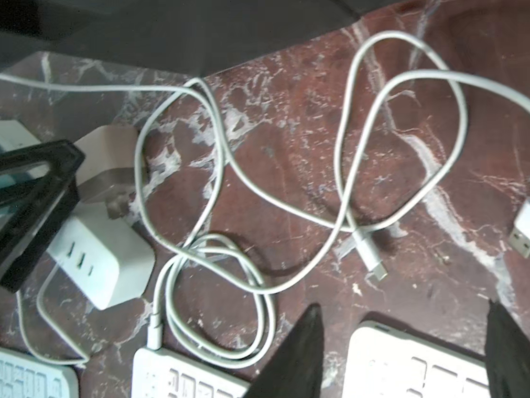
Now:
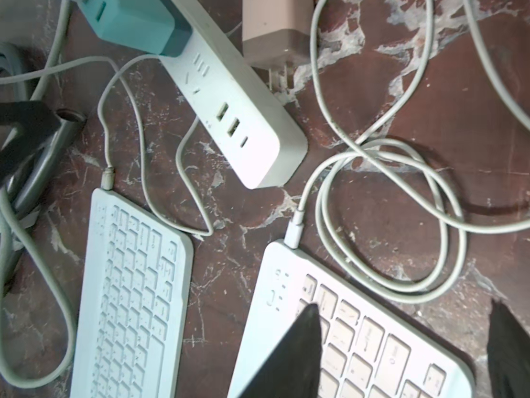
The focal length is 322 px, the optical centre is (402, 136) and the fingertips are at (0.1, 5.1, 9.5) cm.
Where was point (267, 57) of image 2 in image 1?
[98, 194]
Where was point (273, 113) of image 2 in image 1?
[119, 236]
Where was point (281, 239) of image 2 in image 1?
[145, 344]
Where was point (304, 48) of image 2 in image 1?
[130, 179]
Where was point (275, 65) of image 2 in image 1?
[110, 198]
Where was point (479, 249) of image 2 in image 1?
[285, 304]
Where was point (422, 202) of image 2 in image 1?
[236, 281]
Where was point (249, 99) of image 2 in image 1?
[91, 232]
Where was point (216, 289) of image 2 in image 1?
out of view
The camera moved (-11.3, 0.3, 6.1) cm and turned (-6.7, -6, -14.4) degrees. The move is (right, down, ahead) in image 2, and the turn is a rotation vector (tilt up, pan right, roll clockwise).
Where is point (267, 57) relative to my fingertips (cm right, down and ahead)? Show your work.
In image 1: (98, 194)
Lens distortion: small
With the camera's turn undone = (98, 194) rotated by (6.7, 6, 14.4) degrees = (156, 86)
Shift in x = 156 - 267 = -111 px
Pixels from centre = 156 - 402 = -246 px
Depth = (focal length * move right - pixels from centre * move ahead) / shift = (322 * (-11.3) - (-246) * 6.1) / (-111) = (-3638.6 - (-1500.6)) / (-111) = -2138 / (-111) = 19.3 cm
Right of the camera ≈ -8.1 cm
Down from the camera ≈ -4.4 cm
From the fingertips = (right, down, depth) - fingertips = (-8.1, -4.4, 19.3) - (0.1, 5.1, 9.5) = (-8.2, -9.5, 9.8) cm
Between the fingers? no
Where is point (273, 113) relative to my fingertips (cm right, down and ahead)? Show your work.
In image 1: (119, 236)
Lens distortion: small
With the camera's turn undone = (119, 236) rotated by (6.7, 6, 14.4) degrees = (168, 128)
Shift in x = 168 - 273 = -105 px
Pixels from centre = 168 - 402 = -234 px
Depth = (focal length * move right - pixels from centre * move ahead) / shift = (322 * (-11.3) - (-234) * 6.1) / (-105) = (-3638.6 - (-1427.4)) / (-105) = -2211.2 / (-105) = 21.1 cm
Right of the camera = (x - centre x) * depth / focal length = (273 - 402) * 21.1 / 322 = -8.5 cm
Down from the camera = (y - centre y) * depth / focal length = (113 - 136) * 21.1 / 322 = -1.5 cm
From the fingertips = (right, down, depth) - fingertips = (-8.5, -1.5, 21.1) - (0.1, 5.1, 9.5) = (-8.6, -6.6, 11.6) cm
Between the fingers? no
